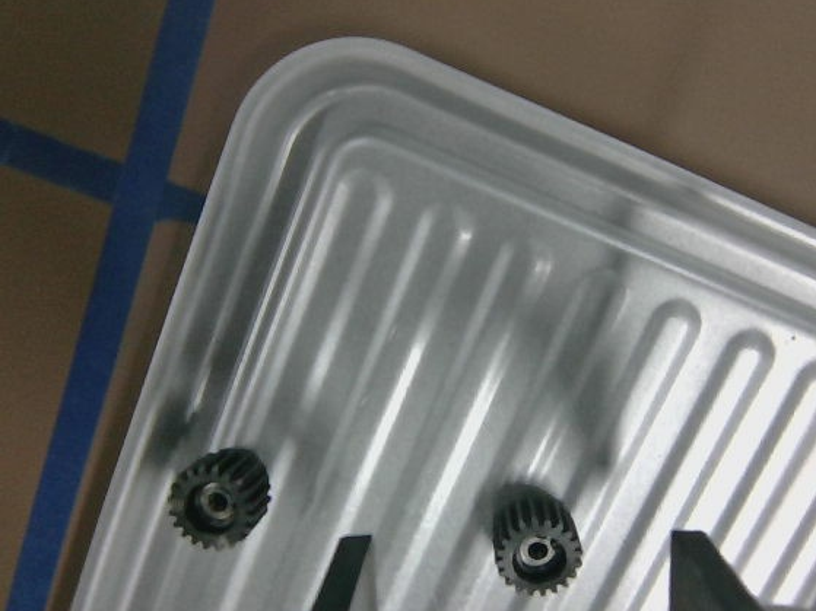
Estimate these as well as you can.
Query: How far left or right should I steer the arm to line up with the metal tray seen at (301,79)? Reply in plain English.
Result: The left/right gap between the gripper fingers and the metal tray seen at (301,79) measures 0.049 metres left.
